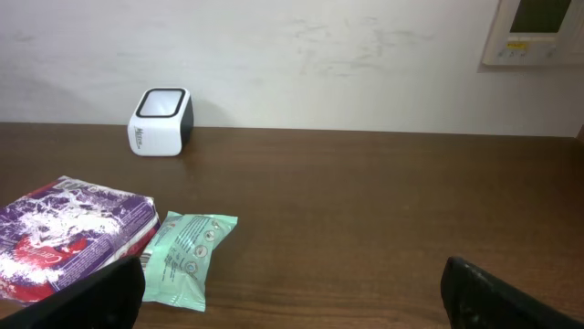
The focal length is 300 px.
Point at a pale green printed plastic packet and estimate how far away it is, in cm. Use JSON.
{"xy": [175, 259], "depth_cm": 26.1}
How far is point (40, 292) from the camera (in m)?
0.238
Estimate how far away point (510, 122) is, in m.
0.593
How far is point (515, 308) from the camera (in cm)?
6.4
